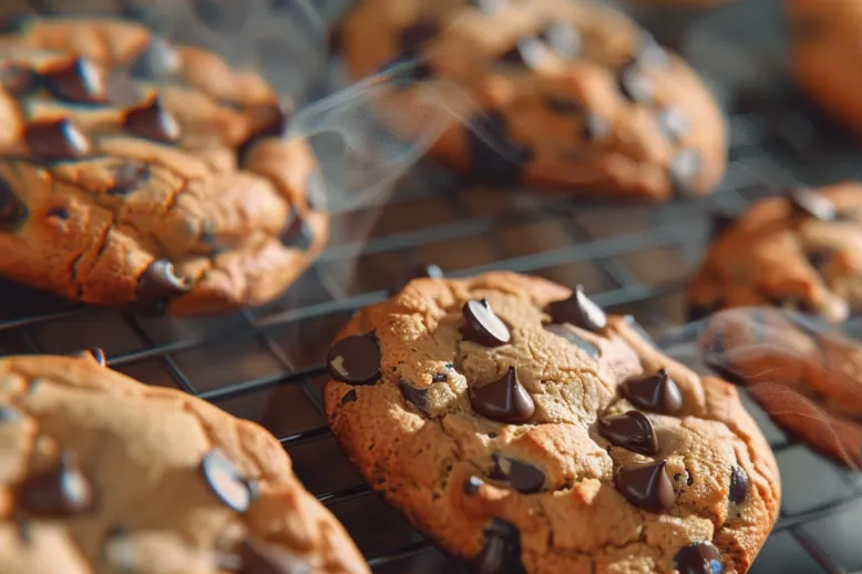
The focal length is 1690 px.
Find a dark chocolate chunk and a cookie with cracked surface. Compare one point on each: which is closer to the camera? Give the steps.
Dark chocolate chunk: pixel (57, 491), depth ~ 22.3 cm
Cookie with cracked surface: pixel (552, 443), depth ~ 26.0 cm
Depths: 22.3 < 26.0
Closer to the camera: dark chocolate chunk
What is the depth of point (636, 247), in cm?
34.5
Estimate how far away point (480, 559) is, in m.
0.25
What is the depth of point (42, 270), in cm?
27.0
